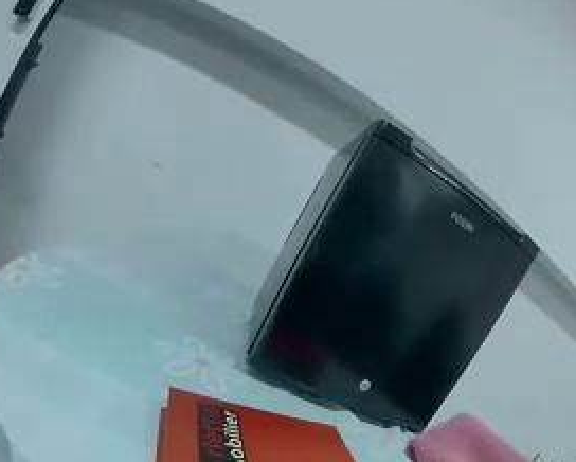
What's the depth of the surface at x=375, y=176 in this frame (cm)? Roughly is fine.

48 centimetres

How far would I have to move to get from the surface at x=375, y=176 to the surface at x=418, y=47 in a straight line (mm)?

753 millimetres

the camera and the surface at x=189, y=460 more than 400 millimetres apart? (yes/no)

no

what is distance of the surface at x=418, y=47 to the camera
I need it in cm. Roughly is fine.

96 centimetres

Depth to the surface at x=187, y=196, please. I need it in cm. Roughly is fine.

104 centimetres

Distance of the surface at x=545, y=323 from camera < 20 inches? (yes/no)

no

